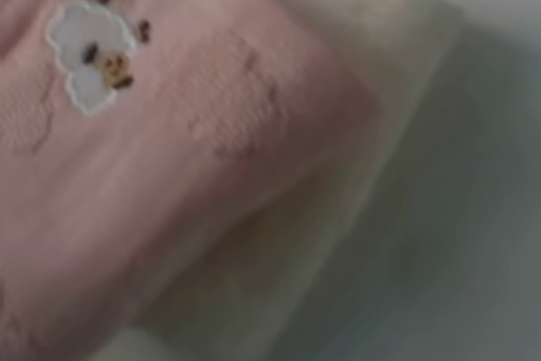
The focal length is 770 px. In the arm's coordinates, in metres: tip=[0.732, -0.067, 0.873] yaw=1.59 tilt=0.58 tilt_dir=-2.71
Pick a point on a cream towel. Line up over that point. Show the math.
Cream towel: pixel (356, 156)
Spot straight below the gripper: (354, 234)
Error right in the image ≈ 0.002 m
Error up in the image ≈ 0.026 m
Image right, in the arm's axes = (cos(yaw), sin(yaw)) = (cos(1.59), sin(1.59)) = (-0.019, 1.000)
Image up, in the arm's axes = (-sin(yaw), cos(yaw)) = (-1.000, -0.019)
Move = error right × image right + error up × image up = 0.002 × (-0.019, 1.000) + 0.026 × (-1.000, -0.019) = (-0.026, 0.002) m
Goal = tip + move = (0.732, -0.067) + (-0.026, 0.002) = (0.706, -0.065) m
Distance to move = √((-0.026)² + 0.002²) = 0.026 m
Already lined up (within 0.02 m)? 0.026 ≥ 0.02, so no
